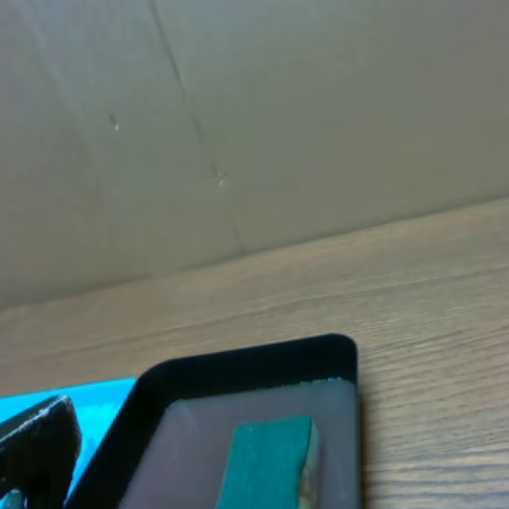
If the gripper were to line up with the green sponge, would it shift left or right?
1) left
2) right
1) left
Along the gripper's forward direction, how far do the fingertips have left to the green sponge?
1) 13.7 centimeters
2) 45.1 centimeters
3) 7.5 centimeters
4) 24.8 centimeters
1) 13.7 centimeters
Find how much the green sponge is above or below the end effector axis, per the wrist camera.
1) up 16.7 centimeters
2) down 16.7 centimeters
2) down 16.7 centimeters
